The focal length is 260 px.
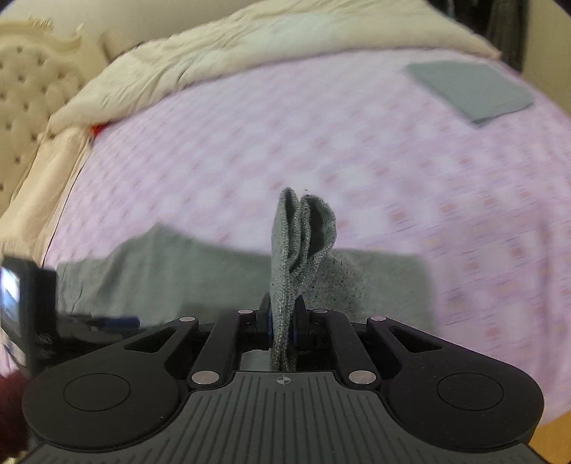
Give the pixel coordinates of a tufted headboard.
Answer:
(32,86)

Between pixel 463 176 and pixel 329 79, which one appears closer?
pixel 463 176

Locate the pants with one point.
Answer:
[300,236]

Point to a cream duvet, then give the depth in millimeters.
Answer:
(250, 46), 691 millimeters

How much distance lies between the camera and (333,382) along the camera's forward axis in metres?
0.057

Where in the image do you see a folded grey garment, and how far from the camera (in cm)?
(471,89), 43.0 cm

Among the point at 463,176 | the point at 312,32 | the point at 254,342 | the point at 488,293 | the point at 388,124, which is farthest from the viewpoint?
the point at 312,32

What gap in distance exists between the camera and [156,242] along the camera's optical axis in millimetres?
406

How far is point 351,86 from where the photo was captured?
52.3 centimetres

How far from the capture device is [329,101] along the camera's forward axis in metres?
0.507

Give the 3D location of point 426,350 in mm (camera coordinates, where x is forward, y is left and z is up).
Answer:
(71, -45, -32)

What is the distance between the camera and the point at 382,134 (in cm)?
41.6

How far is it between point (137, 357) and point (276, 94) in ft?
2.121

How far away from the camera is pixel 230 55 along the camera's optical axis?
2.317ft

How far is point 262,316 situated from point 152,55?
1374 millimetres

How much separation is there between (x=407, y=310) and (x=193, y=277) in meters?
0.273

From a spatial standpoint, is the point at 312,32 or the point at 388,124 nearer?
the point at 388,124

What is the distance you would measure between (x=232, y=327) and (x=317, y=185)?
0.330 metres

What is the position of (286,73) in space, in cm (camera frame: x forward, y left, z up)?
(63.4, -1.7, 46.3)

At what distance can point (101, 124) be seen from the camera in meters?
0.824

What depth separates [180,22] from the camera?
1.447m
